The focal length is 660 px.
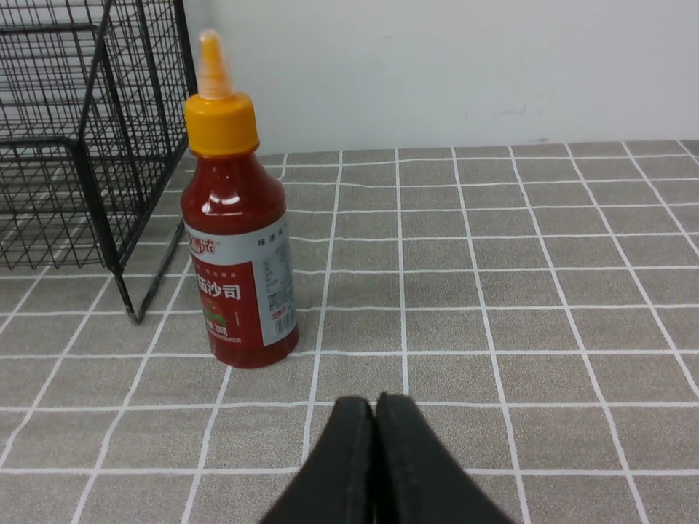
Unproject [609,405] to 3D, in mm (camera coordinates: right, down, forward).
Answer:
(131, 72, 331)

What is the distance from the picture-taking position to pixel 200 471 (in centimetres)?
30.9

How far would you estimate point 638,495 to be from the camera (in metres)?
0.287

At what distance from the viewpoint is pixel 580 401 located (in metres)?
0.334

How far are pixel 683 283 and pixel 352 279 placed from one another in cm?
20.7

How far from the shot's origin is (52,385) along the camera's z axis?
0.363 metres

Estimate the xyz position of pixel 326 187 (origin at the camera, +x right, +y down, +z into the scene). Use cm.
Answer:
(-1.9, -6.1, 53.6)

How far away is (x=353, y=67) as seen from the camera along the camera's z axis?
553 mm

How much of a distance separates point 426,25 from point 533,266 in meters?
0.223

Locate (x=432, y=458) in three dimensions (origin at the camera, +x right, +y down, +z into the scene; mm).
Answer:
(11, 27, 90)

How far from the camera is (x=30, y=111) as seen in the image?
589 mm

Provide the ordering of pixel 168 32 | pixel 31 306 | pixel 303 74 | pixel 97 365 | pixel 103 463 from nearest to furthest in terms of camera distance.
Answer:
pixel 103 463 < pixel 97 365 < pixel 31 306 < pixel 168 32 < pixel 303 74

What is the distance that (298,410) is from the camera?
337mm

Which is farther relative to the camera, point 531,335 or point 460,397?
point 531,335

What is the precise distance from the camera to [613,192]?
508 mm

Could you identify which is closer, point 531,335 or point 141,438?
point 141,438

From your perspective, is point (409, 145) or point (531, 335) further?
point (409, 145)

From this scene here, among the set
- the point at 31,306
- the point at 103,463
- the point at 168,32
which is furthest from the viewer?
the point at 168,32

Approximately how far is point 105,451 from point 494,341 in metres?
0.213

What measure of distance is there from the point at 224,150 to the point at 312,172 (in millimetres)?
260

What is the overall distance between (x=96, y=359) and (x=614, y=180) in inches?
15.74

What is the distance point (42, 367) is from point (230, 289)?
129mm

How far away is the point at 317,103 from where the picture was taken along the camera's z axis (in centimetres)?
57.3
